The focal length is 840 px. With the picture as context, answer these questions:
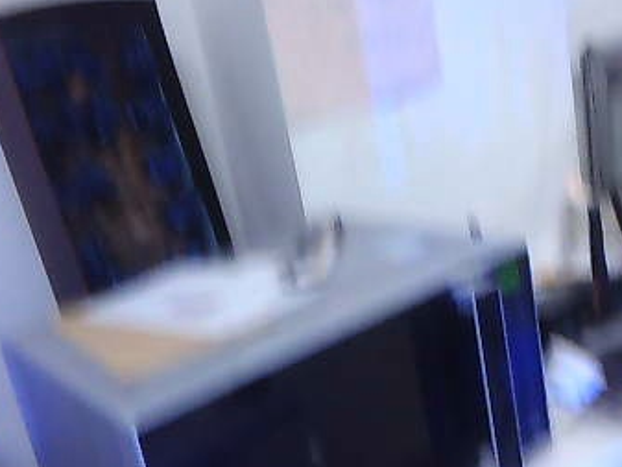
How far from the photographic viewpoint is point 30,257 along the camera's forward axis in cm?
115.4

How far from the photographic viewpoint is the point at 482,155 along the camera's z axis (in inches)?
53.06

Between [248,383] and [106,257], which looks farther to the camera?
[106,257]

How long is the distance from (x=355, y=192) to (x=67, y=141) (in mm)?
395

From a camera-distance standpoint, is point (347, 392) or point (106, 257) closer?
point (347, 392)

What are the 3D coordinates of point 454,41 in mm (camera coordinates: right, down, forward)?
(221, -295, 1279)

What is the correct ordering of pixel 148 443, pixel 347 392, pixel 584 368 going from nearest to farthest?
pixel 148 443 → pixel 347 392 → pixel 584 368

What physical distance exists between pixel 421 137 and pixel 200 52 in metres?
0.352

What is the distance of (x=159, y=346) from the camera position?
0.784 metres

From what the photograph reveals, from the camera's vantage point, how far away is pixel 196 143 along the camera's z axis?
1.162m

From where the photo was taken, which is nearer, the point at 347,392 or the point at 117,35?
the point at 347,392

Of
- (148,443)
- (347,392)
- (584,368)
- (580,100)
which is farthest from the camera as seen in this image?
(580,100)

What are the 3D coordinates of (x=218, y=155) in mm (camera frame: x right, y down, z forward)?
(-141, -119, 1300)

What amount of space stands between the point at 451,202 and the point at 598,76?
49.4 cm

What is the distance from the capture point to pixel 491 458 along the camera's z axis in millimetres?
870

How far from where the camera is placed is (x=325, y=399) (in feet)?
2.405

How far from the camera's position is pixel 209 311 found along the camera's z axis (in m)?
0.854

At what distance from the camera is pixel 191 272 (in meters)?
1.006

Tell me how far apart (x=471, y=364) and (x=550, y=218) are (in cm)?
69.0

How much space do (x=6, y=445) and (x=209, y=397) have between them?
62.9cm

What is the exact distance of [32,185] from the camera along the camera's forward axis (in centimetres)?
106.0

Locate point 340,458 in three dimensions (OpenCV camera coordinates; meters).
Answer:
(0.027, 0.202, 0.748)

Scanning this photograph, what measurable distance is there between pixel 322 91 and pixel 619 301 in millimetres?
502
